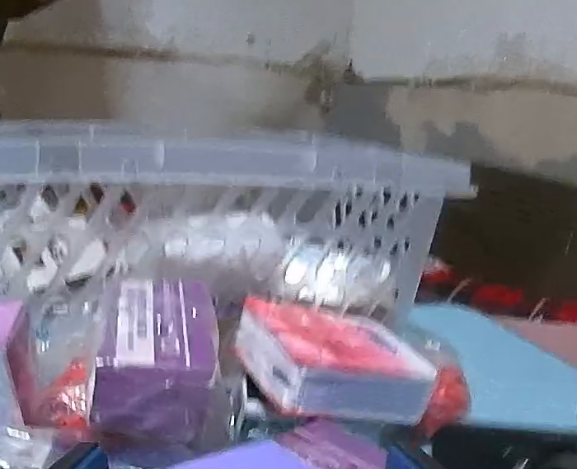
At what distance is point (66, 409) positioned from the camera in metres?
0.208

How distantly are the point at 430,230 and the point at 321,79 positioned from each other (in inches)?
44.46

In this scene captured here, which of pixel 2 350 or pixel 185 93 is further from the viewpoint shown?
pixel 185 93

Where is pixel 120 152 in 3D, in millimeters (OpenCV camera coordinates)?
(-61, -31, 221)

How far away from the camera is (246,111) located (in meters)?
1.249

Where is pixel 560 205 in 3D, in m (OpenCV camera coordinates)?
(0.488, -0.063, 1.035)

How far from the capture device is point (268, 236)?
26.9cm

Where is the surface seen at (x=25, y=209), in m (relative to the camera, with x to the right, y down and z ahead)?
(-0.099, -0.011, 0.218)

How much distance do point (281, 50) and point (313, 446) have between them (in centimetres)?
117.6

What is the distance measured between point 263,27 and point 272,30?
1.06 inches

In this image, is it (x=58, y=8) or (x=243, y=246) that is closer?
(x=243, y=246)

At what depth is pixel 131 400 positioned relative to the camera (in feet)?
0.621

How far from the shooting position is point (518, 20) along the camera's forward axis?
1.122m

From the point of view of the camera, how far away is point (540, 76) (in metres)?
1.099

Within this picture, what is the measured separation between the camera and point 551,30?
42.32 inches

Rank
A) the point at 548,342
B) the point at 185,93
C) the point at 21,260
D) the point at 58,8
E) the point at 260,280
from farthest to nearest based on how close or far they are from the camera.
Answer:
the point at 185,93
the point at 58,8
the point at 548,342
the point at 260,280
the point at 21,260

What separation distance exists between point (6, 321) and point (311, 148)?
5.51 inches

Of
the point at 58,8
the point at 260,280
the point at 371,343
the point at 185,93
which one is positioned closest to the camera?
the point at 371,343

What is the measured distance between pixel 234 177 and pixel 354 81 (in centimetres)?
123.5

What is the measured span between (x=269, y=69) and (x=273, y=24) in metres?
0.100

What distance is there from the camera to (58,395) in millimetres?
212

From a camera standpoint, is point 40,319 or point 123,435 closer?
point 123,435

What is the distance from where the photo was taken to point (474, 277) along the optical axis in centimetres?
107.4
